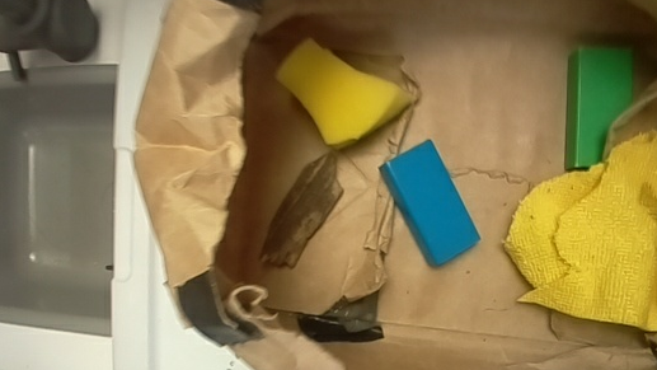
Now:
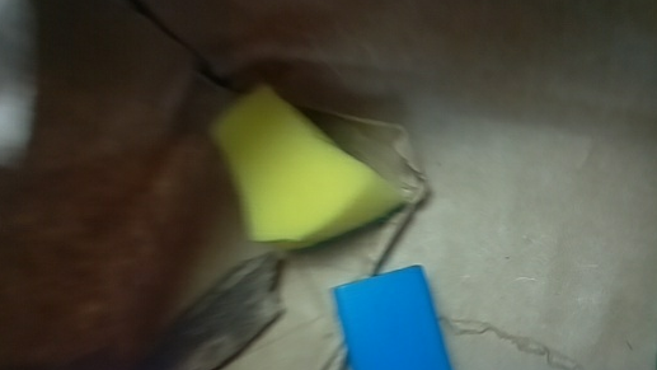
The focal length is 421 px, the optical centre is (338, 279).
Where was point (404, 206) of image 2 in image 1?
[410, 105]
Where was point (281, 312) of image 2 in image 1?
[342, 189]
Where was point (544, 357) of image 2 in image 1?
[505, 179]
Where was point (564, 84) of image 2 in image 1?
[492, 10]
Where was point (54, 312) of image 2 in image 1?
hidden
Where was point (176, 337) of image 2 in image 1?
[284, 221]
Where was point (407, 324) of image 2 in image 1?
[430, 175]
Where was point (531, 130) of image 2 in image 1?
[475, 41]
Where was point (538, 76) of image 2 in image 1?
[475, 7]
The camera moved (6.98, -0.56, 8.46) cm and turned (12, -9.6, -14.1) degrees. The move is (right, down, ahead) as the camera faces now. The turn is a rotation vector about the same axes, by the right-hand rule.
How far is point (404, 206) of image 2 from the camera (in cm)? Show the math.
Match in image 1: (410, 105)
Lens distortion: small
Without the rotation = (410, 105) rotated by (-12, 9.6, 14.1) degrees = (509, 225)
Shift in x = 509 - 404 = 105 px
Pixels from centre = 509 - 338 = 171 px
Depth = (focal length × move right - pixels from centre × move ahead) / shift = (421 × 6.98 - 171 × 8.46) / 105 = (2938.58 - 1446.66) / 105 = 1491.92 / 105 = 14.2 cm
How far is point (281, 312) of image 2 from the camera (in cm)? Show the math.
Match in image 1: (342, 189)
Lens distortion: small
Without the rotation = (342, 189) rotated by (-12, 9.6, 14.1) degrees = (423, 289)
Shift in x = 423 - 281 = 142 px
Pixels from centre = 423 - 338 = 85 px
Depth = (focal length × move right - pixels from centre × move ahead) / shift = (421 × 6.98 - 85 × 8.46) / 142 = (2938.58 - 719.1) / 142 = 2219.48 / 142 = 15.6 cm
